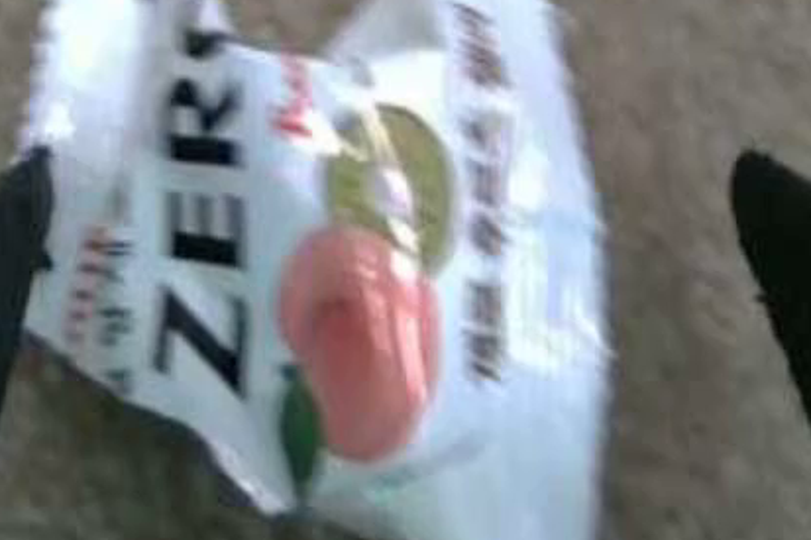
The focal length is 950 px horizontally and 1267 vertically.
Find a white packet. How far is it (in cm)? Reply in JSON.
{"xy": [381, 201], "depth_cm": 11.4}
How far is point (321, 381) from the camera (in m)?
0.114
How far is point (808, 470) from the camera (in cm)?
13.0
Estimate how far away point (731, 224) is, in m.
0.138
